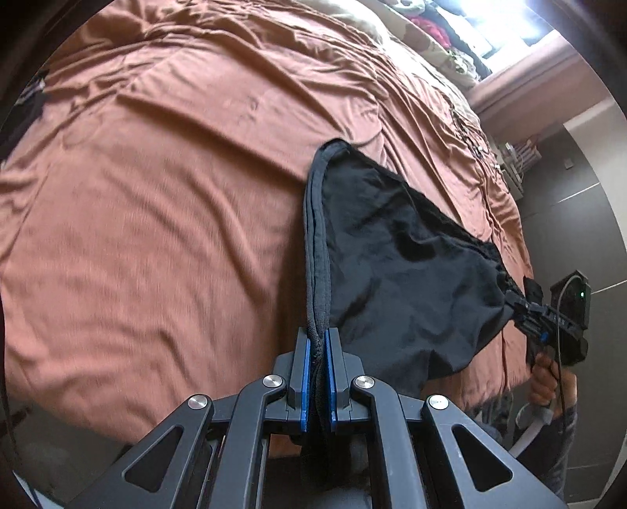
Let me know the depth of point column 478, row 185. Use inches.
Roughly 20.6 inches
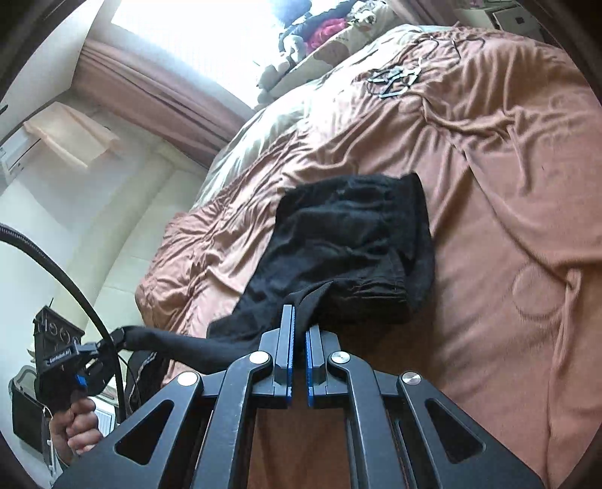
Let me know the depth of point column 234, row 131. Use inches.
Roughly 51.7 inches
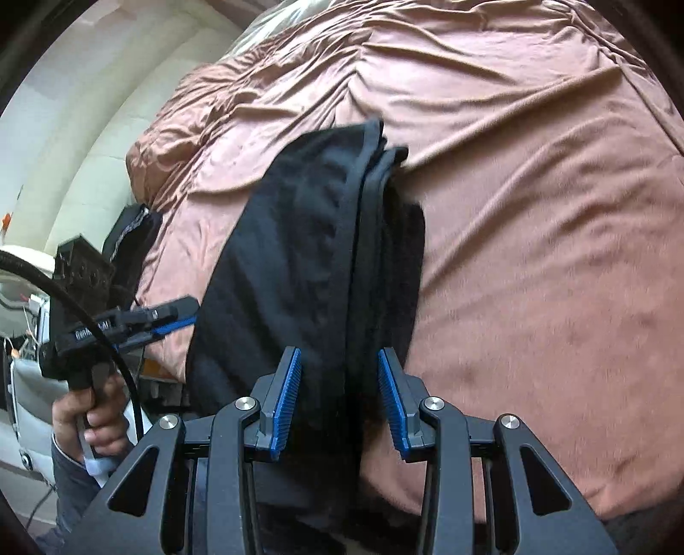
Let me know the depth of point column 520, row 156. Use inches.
Roughly 5.3 inches
